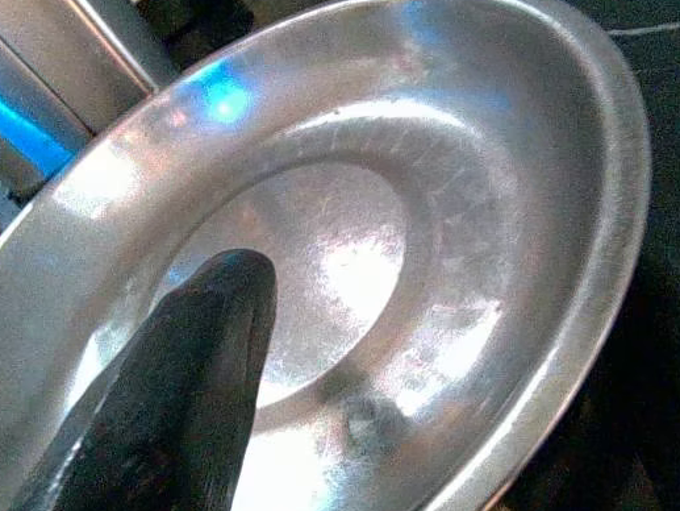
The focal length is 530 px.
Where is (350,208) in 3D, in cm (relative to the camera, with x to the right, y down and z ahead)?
(0.3, -1.5, 16.2)

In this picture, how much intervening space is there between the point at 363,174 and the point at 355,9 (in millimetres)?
56

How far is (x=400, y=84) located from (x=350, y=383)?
103 mm

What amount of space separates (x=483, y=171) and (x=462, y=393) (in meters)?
0.062

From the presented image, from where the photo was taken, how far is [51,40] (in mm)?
227

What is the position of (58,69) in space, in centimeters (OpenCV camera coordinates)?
(-12.4, -8.2, 23.2)

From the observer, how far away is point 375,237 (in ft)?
0.488

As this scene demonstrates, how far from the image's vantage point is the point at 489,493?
66mm

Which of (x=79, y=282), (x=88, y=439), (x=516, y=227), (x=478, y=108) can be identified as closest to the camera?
(x=88, y=439)

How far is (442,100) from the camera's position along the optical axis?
0.530ft

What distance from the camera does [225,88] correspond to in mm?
205

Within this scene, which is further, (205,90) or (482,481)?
(205,90)

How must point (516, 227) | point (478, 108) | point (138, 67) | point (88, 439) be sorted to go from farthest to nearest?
point (138, 67)
point (478, 108)
point (516, 227)
point (88, 439)

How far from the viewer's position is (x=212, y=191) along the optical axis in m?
0.206

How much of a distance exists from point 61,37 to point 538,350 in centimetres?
23.9

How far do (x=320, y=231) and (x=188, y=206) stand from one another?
0.070 meters

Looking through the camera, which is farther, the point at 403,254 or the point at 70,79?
the point at 70,79

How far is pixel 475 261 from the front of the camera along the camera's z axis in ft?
0.414

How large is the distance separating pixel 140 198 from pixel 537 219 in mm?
157

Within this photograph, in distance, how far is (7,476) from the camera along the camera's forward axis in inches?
6.19

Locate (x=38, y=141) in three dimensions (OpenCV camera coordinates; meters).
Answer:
(-0.138, -0.052, 0.243)

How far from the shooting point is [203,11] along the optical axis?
1.118 ft

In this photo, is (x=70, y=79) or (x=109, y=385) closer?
(x=109, y=385)
